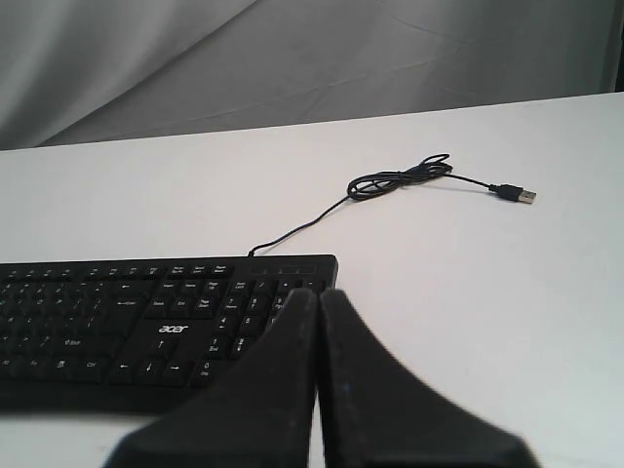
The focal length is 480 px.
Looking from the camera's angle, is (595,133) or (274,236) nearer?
(274,236)

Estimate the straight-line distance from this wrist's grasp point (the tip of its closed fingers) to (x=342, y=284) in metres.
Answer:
0.280

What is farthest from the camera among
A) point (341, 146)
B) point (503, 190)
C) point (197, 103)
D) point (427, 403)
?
point (197, 103)

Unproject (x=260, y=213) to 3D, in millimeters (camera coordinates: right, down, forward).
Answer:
(-54, -2, 512)

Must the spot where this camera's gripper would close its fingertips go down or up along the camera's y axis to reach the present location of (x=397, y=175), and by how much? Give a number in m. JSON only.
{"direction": "up", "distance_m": 0.075}

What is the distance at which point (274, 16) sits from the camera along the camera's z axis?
106.7 cm

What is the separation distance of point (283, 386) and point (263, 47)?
1127mm

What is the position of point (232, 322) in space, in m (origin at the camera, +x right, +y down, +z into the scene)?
(-0.057, 0.078, 0.350)

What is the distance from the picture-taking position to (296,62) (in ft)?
3.691

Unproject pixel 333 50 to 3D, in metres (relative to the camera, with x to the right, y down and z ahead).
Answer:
(0.052, -0.371, 1.089)

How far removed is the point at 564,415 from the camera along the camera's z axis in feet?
0.899

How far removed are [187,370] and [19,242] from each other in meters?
0.341

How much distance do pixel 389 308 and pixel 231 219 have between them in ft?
0.705

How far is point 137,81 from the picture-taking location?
1198 mm

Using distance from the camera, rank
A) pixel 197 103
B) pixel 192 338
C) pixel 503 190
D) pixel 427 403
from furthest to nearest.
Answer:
pixel 197 103
pixel 503 190
pixel 192 338
pixel 427 403

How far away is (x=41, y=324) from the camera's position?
15.23 inches

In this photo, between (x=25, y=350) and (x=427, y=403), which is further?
(x=25, y=350)

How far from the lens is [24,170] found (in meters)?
0.731

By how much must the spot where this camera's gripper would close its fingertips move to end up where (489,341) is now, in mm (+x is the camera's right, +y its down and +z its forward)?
(119, 52, 205)

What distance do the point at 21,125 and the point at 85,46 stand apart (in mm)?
324

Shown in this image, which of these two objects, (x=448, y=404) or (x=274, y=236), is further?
(x=274, y=236)

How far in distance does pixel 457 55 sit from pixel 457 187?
25.71 inches

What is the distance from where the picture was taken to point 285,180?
56.3 centimetres

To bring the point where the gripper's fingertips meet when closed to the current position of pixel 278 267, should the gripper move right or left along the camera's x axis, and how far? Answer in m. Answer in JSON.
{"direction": "left", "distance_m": 0.029}

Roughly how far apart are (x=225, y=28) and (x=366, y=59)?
32.7 centimetres

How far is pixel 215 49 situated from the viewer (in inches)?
44.68

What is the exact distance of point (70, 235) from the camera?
54.0cm
